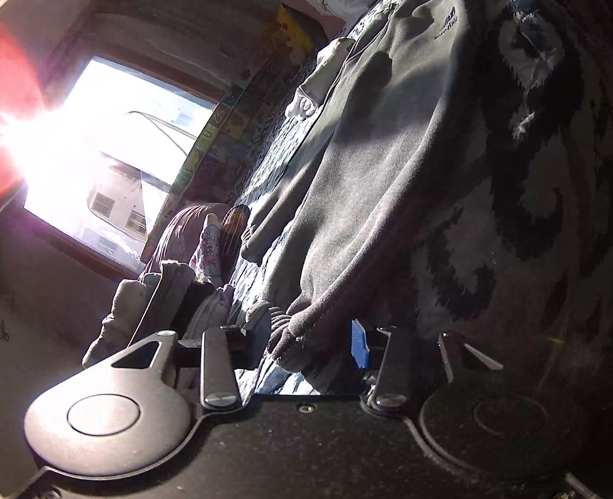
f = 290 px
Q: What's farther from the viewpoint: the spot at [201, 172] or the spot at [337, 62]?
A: Of the spot at [201, 172] and the spot at [337, 62], the one farther from the camera is the spot at [201, 172].
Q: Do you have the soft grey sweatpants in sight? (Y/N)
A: Y
